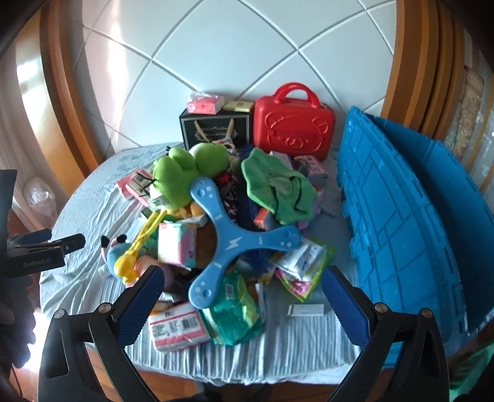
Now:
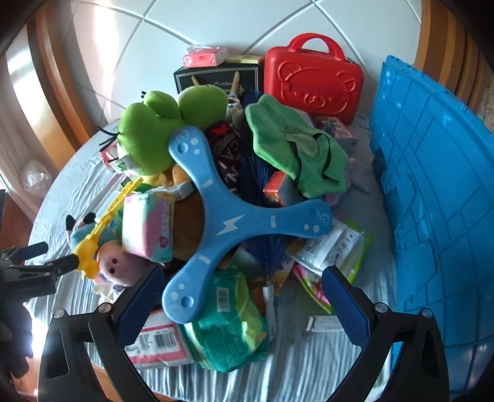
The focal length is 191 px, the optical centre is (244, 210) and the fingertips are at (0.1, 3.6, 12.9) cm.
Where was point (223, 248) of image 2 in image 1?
[230, 257]
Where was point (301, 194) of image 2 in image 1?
[278, 222]
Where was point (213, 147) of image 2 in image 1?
[220, 192]
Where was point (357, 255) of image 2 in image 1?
[321, 262]
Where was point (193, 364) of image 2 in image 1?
[208, 342]
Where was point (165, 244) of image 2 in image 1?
[192, 255]
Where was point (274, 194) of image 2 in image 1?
[260, 223]
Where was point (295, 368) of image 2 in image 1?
[282, 344]
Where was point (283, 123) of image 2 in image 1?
[267, 171]
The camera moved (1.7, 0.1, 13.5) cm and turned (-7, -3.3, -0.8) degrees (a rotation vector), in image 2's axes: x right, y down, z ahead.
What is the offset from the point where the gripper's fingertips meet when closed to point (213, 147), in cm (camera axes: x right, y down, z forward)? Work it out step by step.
Match in image 1: (220, 192)
Lens distortion: too large to triangulate
Depth ≈ 25.7 cm
Right of the camera ≈ -4.3 cm
Down from the camera ≈ -8.8 cm
Offset = (right, down, depth) − fingertips = (-4.3, -8.8, 25.7) − (0.1, 3.6, 12.9) = (-4.4, -12.4, 12.8) cm
Between the fingers? no
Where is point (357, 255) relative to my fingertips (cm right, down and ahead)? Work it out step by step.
Match in image 1: (321, 262)
Lens distortion: too large to triangulate
Depth ≈ 24.6 cm
Right of the camera ≈ 17.3 cm
Down from the camera ≈ 6.8 cm
Offset = (right, down, depth) − fingertips = (17.3, 6.8, 24.6) − (0.1, 3.6, 12.9) = (17.2, 3.2, 11.7) cm
Between the fingers? no
